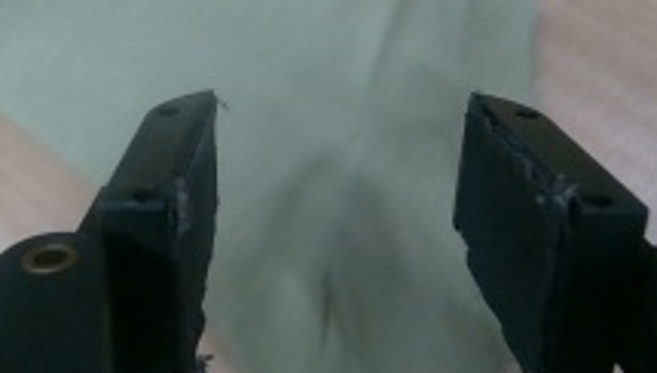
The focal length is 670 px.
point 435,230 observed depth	13.8 centimetres
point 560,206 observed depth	7.5 centimetres
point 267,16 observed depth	14.9 centimetres
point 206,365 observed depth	13.0 centimetres
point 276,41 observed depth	14.8 centimetres
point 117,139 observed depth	14.2 centimetres
